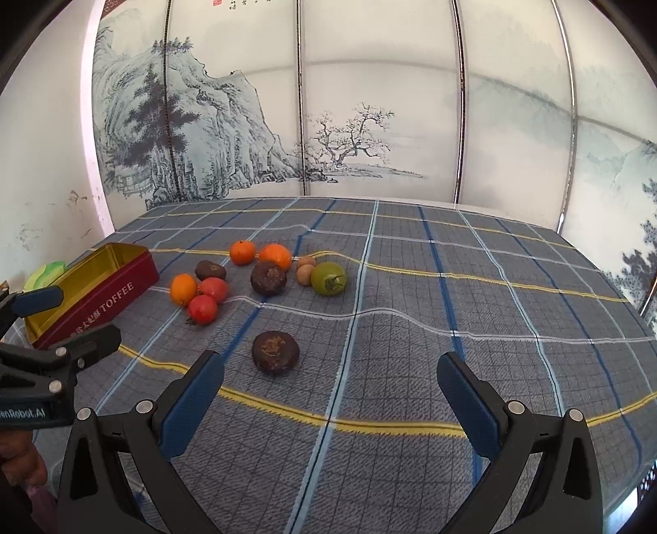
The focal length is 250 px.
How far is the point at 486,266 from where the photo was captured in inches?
13.10

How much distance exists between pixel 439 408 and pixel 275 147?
815 millimetres

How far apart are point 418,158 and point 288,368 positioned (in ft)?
2.369

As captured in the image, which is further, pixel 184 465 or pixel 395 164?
pixel 395 164

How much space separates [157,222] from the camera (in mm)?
581

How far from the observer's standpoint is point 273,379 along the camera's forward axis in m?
0.189

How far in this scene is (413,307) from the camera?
26.1 centimetres

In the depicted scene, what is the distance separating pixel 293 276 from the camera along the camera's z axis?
319 mm

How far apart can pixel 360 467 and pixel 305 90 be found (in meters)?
0.861

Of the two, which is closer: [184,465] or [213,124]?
[184,465]

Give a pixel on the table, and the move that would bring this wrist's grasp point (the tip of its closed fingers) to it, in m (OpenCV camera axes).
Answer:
[451,329], offset (0.122, 0.014, 0.101)

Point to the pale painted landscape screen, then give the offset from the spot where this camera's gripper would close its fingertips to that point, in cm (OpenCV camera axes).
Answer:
[349, 135], offset (6.0, -47.3, 55.5)

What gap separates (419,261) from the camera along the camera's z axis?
34.6 centimetres

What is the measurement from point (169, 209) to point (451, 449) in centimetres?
88.8

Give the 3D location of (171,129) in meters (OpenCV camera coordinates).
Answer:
(-0.572, -0.542, 0.670)

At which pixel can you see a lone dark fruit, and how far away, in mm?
[275, 352], 188 mm

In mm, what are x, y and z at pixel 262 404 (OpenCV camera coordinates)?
(-50, 95, 169)

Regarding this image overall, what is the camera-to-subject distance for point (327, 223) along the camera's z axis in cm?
47.6

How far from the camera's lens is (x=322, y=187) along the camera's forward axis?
0.786m
